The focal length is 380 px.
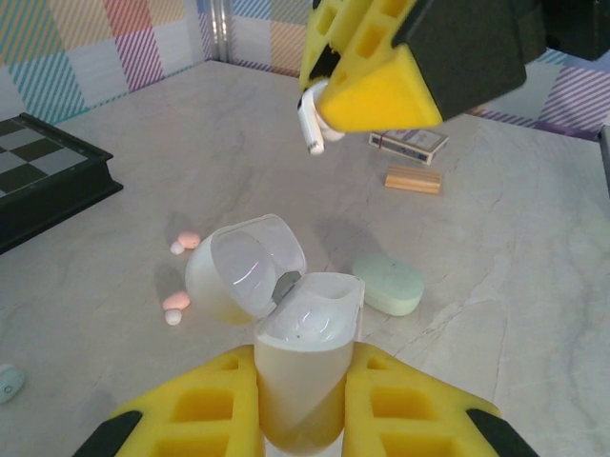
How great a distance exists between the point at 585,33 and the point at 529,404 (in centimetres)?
22.6

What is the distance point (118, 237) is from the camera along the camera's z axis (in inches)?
14.08

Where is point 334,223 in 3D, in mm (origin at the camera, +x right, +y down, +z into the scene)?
(35, -7, 382)

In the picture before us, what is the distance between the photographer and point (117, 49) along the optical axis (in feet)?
2.033

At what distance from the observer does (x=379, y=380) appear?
0.229ft

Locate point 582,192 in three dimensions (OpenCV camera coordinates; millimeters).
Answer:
(334, -44, 437)

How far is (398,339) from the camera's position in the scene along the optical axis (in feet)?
0.917

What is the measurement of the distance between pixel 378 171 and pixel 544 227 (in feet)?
0.613

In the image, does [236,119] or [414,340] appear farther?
[236,119]

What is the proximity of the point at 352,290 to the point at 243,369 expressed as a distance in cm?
3.5

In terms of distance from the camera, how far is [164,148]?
492mm

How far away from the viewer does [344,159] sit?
48.0 cm

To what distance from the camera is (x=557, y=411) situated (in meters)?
0.241

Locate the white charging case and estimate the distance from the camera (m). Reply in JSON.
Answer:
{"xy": [303, 328], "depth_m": 0.079}

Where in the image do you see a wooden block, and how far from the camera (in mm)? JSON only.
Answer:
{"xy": [412, 177], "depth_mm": 426}

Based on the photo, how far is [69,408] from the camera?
9.25 inches

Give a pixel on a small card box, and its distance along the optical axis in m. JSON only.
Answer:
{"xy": [409, 143], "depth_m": 0.482}

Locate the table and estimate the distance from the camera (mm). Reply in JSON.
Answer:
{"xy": [515, 287], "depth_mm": 322}

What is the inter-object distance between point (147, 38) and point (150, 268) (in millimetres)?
525

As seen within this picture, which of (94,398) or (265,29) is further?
(265,29)

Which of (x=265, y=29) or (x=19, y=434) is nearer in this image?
(x=19, y=434)
